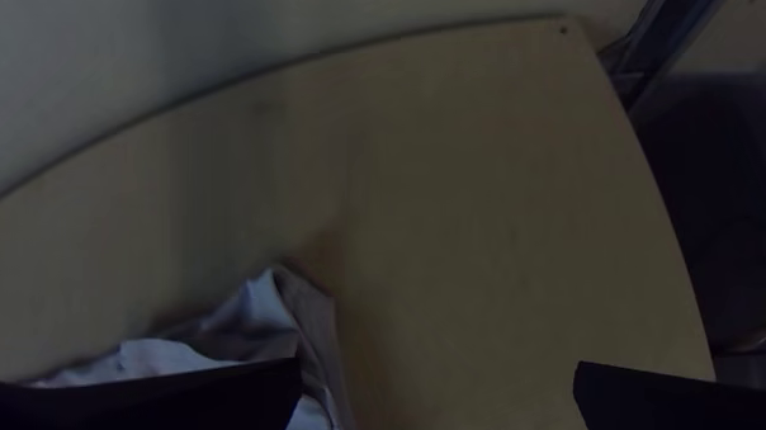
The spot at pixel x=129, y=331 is 0 mm above the table.
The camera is 316 mm above the table.
